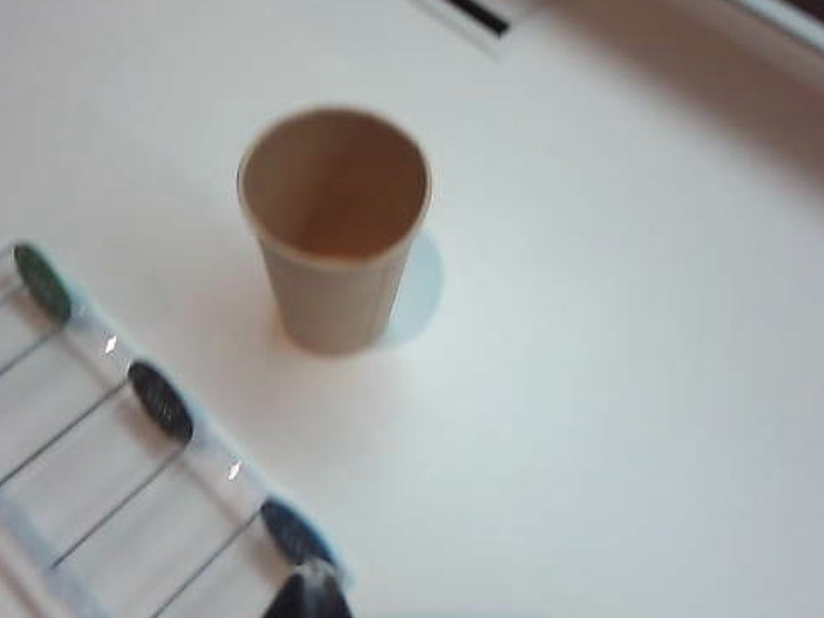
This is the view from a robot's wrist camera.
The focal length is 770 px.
Q: How far is the tan paper cup from me, looking through this camera?
A: The depth is 34.3 cm.
Q: What width must the gripper clear to close on the tan paper cup?
A: My estimate is 6.7 cm.
Q: Okay, and how long is the tan paper cup?
A: close to 9.9 cm
